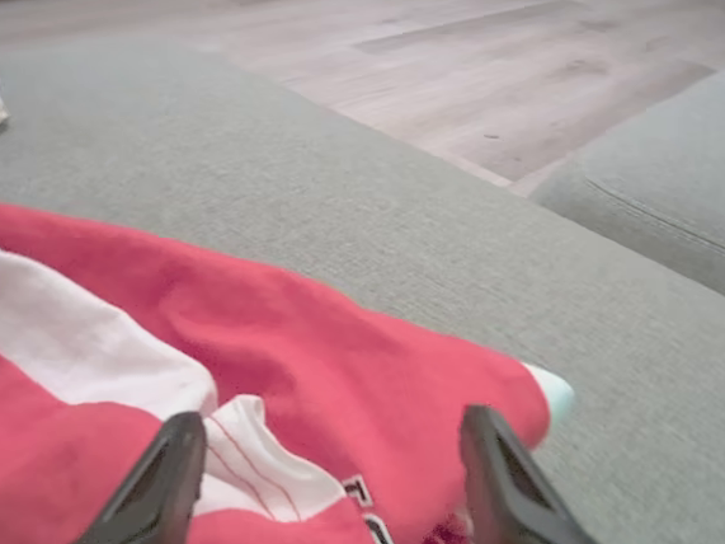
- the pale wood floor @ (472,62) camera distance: 1846 mm
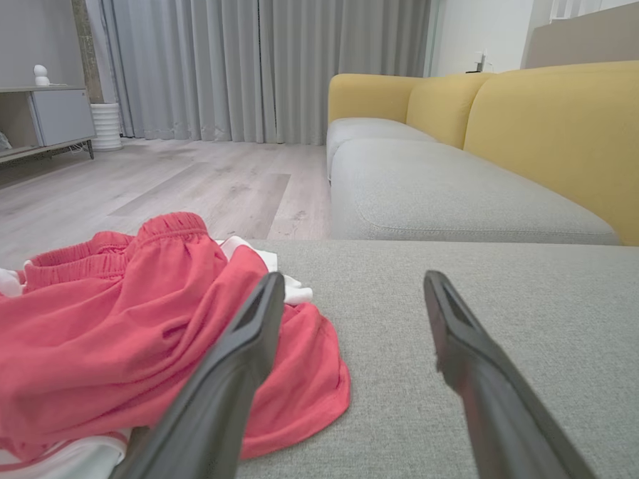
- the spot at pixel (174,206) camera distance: 1759 mm
